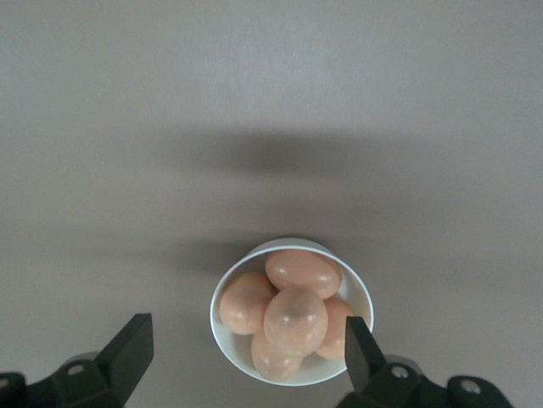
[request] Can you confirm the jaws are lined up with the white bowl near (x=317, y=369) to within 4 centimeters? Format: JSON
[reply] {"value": false}
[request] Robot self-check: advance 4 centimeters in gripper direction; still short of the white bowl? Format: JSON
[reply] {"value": true}
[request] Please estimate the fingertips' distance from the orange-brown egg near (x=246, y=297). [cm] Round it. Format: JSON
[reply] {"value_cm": 8}
